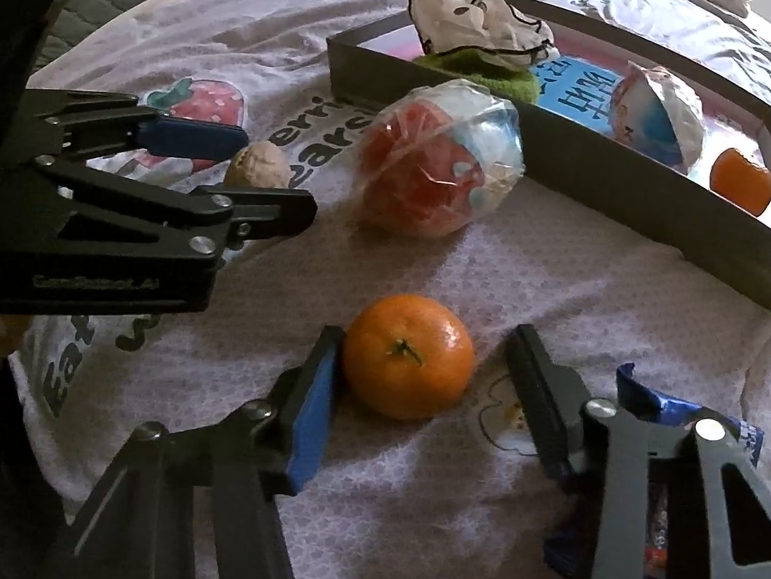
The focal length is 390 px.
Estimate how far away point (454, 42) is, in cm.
19.3
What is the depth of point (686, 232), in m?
0.146
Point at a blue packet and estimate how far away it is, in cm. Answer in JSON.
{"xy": [565, 542], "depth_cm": 7.1}
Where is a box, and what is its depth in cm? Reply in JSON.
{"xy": [718, 227], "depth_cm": 13.4}
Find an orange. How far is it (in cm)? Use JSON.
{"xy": [408, 361], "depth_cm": 9.6}
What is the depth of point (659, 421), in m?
0.081
